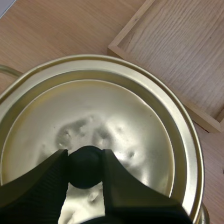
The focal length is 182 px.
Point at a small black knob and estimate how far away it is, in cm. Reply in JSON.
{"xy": [85, 169], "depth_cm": 11.6}
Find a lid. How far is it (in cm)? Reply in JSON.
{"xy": [92, 112], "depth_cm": 14.7}
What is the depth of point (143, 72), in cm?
14.5
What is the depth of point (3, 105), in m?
0.140
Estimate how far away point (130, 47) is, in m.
0.224
